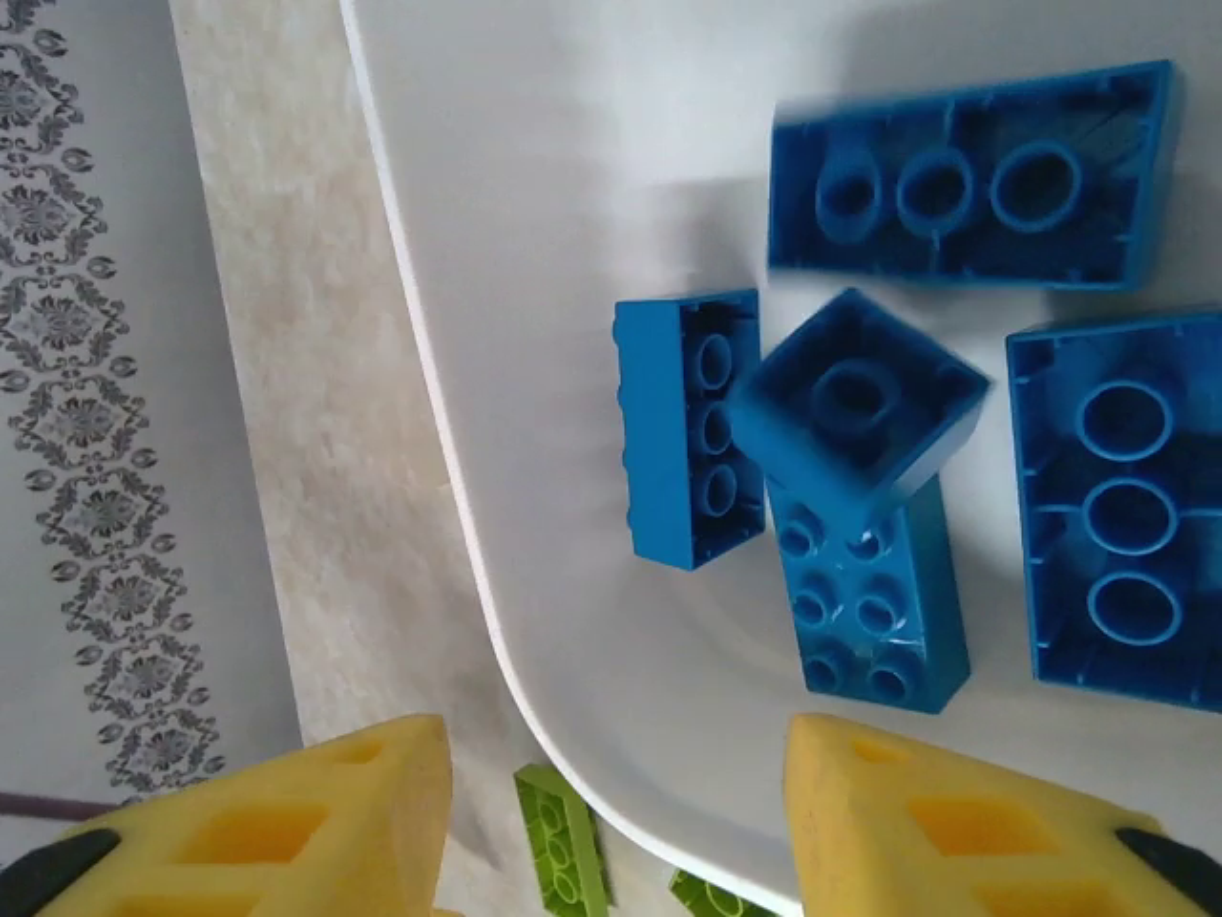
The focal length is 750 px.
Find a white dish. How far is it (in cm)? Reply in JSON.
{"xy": [569, 151], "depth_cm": 19.3}
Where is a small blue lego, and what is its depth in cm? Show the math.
Position in the image: (871, 597)
Opposite edges: (791, 606), (953, 579)
Size in pixels = √((953 − 791)² + (606 − 579)²) = 164 px
Real size ≈ 3.5 cm
Distance from the camera = focal length × real size ÷ size in pixels = 750 × 3.5 ÷ 164 = 16.0 cm
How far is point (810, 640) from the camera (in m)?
0.175
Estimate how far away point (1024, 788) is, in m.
0.070
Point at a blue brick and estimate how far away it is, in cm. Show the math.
Position in the image: (854, 411)
Opposite edges: (786, 486), (921, 334)
Size in pixels = √((921 − 786)² + (486 − 334)²) = 203 px
Real size ≈ 3.6 cm
Distance from the camera = focal length × real size ÷ size in pixels = 750 × 3.6 ÷ 203 = 13.3 cm
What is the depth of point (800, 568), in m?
0.172
